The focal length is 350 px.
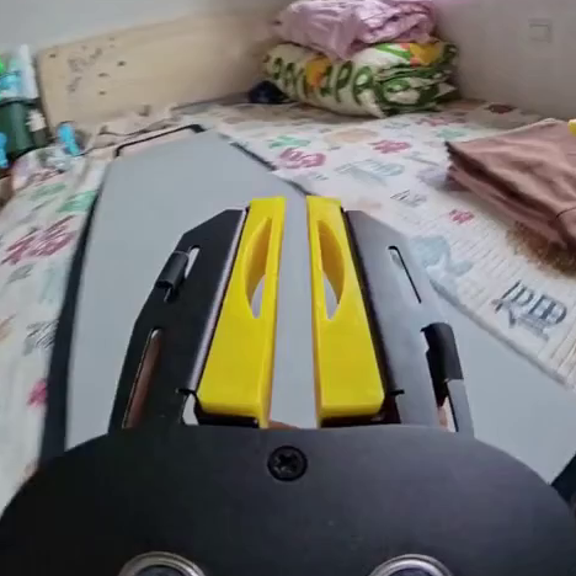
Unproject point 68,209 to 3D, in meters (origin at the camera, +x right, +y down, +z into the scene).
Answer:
(-0.605, -0.180, 0.819)

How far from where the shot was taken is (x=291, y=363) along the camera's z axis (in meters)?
0.34

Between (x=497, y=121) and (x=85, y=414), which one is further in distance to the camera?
(x=497, y=121)

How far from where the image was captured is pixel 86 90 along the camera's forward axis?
5.182ft

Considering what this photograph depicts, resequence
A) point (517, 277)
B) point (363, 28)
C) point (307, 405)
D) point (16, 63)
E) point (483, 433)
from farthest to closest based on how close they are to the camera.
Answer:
1. point (16, 63)
2. point (363, 28)
3. point (517, 277)
4. point (307, 405)
5. point (483, 433)

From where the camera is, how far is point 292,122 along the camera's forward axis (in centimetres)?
127.9

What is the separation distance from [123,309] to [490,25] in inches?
61.35

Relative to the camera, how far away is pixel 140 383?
0.237 ft

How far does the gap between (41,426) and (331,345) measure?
0.37 meters

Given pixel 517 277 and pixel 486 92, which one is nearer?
pixel 517 277

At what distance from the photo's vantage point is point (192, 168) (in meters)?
0.90

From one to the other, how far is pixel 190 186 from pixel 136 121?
44.59 inches

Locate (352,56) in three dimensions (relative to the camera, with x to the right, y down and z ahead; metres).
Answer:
(0.257, -0.883, 1.110)

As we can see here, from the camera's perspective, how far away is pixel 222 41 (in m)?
1.73

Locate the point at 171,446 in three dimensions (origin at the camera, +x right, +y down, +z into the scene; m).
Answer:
(-0.020, 0.028, 0.057)

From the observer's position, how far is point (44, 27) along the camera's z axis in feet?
4.28

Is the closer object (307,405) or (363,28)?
(307,405)

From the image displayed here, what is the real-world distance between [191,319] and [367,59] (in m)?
1.34

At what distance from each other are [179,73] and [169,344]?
2.18 metres

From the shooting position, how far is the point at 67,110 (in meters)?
1.58

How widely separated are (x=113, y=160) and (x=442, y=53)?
1441mm

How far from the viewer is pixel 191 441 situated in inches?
2.27

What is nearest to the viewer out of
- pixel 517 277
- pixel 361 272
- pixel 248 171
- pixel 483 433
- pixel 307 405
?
pixel 361 272
